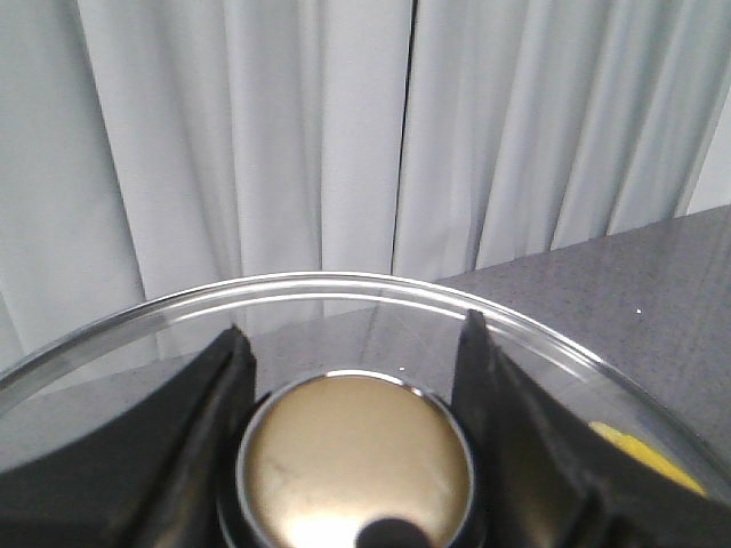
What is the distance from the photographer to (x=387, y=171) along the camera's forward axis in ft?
2.050

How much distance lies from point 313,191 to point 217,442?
525 mm

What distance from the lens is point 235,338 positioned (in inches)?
4.42

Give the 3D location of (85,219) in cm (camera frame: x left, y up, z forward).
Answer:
(25.0, 2.6, 50.1)

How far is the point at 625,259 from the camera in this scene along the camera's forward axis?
81.0 cm

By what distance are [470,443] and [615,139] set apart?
759 mm

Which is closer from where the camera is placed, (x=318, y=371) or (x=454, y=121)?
(x=318, y=371)

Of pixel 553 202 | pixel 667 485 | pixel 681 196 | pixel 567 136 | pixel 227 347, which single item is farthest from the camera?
pixel 681 196

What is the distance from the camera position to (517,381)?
9.7 centimetres

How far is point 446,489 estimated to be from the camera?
0.089m

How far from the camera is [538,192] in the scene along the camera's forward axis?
29.76 inches

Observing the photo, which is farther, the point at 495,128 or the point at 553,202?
the point at 553,202

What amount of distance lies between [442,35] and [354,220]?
0.216 meters

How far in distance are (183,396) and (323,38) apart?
1.604ft

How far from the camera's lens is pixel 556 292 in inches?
28.94

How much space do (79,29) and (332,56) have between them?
214 mm

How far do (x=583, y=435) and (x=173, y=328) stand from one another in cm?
17.3

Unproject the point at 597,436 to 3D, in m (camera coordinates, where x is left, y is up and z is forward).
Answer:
(-0.034, -0.027, 0.082)

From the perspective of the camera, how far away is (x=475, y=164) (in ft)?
2.241

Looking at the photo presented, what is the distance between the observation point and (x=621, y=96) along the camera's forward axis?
727 millimetres

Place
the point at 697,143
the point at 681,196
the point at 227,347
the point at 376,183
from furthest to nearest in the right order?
1. the point at 681,196
2. the point at 697,143
3. the point at 376,183
4. the point at 227,347

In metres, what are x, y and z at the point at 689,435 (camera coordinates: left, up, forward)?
(-0.095, -0.055, 0.165)

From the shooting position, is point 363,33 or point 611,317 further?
point 611,317
